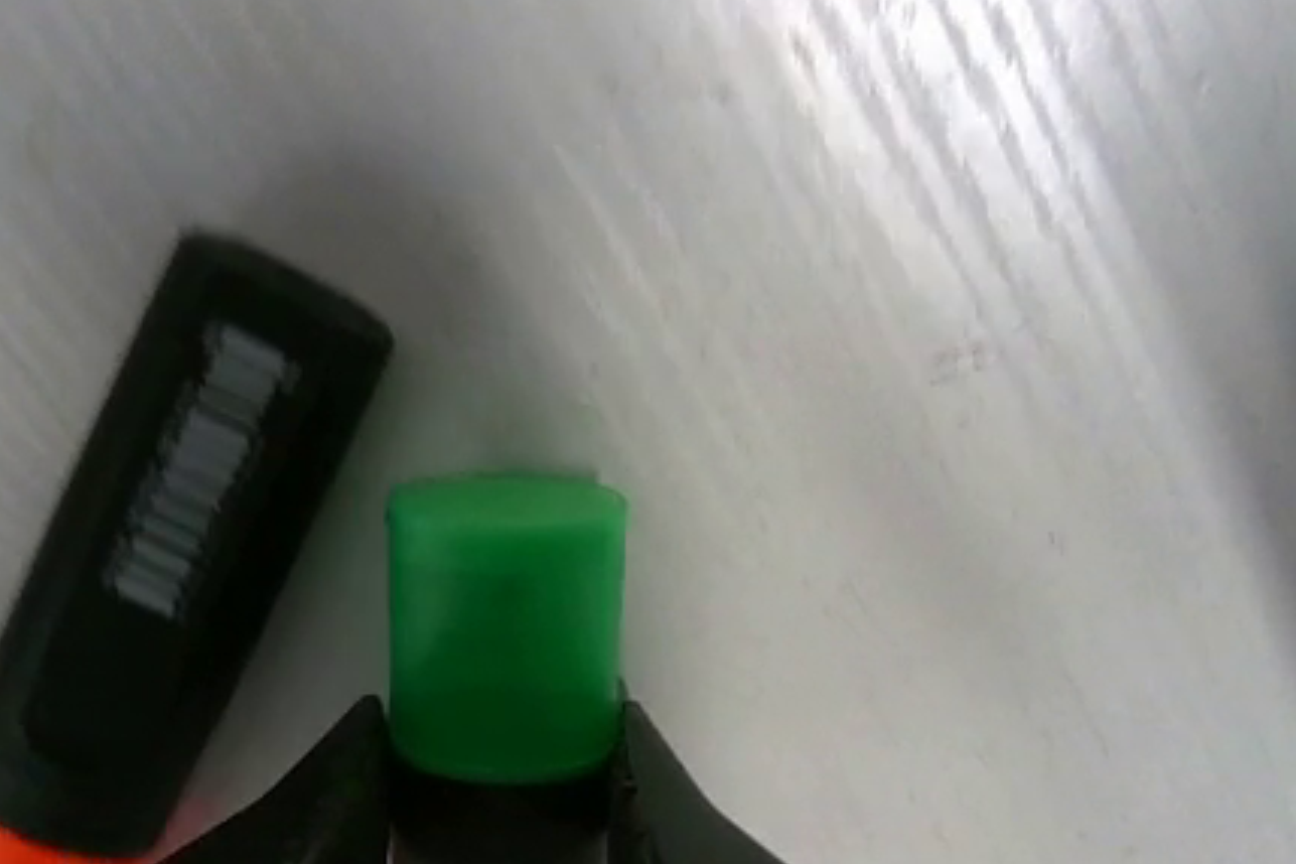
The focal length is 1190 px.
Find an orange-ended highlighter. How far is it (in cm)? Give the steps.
Location: (246, 376)
Opposite edges: (29, 578), (237, 675)
Span in pixels = √((237 - 29)² + (675 - 578)²) = 230 px
Actual span ≈ 2.5 cm
Depth = focal length × actual span / span in pixels = 1190 × 2.5 / 230 = 12.9 cm
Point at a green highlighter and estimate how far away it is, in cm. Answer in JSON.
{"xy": [509, 563], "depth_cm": 12.1}
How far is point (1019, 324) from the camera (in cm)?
12.7
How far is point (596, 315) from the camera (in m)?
0.13
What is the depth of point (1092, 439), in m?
0.13
